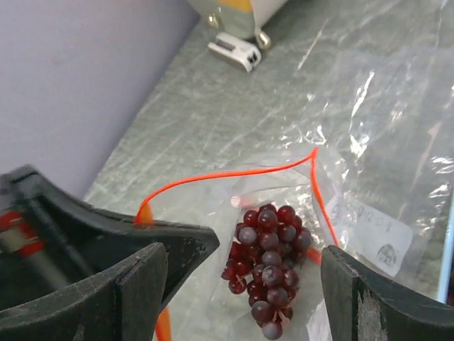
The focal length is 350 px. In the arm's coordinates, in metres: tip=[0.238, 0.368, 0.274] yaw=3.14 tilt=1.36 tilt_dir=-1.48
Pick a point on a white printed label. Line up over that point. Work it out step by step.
White printed label: at (317, 326)
Where the gripper would land: (353, 326)
Offset right in the picture ≈ -0.039 m
Offset up in the picture ≈ 0.002 m
Picture right, in the arm's axes = (cos(yaw), sin(yaw)) = (cos(3.14), sin(3.14)) = (-1.000, 0.002)
Picture up, in the arm's axes = (-sin(yaw), cos(yaw)) = (-0.002, -1.000)
Move = offset right × picture right + offset up × picture up = -0.039 × (-1.000, 0.002) + 0.002 × (-0.002, -1.000) = (0.039, -0.002) m
Target = tip + move = (0.238, 0.368) + (0.039, -0.002) = (0.277, 0.366) m
Distance to move = √(0.039² + (-0.002)²) = 0.039 m
Lined up already (within 0.02 m)? 0.039 ≥ 0.02, so no
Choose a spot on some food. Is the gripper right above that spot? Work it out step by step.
Food: at (272, 245)
Where the gripper would land: (353, 326)
Offset right in the picture ≈ -0.062 m
Offset up in the picture ≈ 0.076 m
Picture right, in the arm's axes = (cos(yaw), sin(yaw)) = (cos(3.14), sin(3.14)) = (-1.000, 0.002)
Picture up, in the arm's axes = (-sin(yaw), cos(yaw)) = (-0.002, -1.000)
Move = offset right × picture right + offset up × picture up = -0.062 × (-1.000, 0.002) + 0.076 × (-0.002, -1.000) = (0.062, -0.076) m
Target = tip + move = (0.238, 0.368) + (0.062, -0.076) = (0.300, 0.292) m
Distance to move = √(0.062² + (-0.076)²) = 0.098 m
Lined up (within 0.02 m)? 0.098 ≥ 0.02, so no
